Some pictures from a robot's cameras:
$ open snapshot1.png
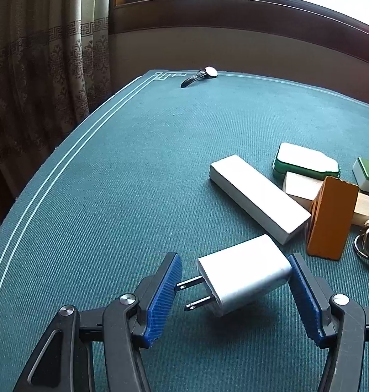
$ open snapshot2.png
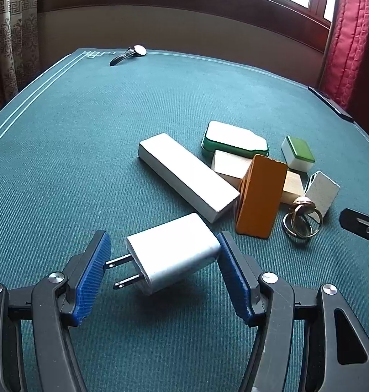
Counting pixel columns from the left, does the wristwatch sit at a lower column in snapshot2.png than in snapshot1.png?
yes
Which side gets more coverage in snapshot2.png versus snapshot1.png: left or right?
right
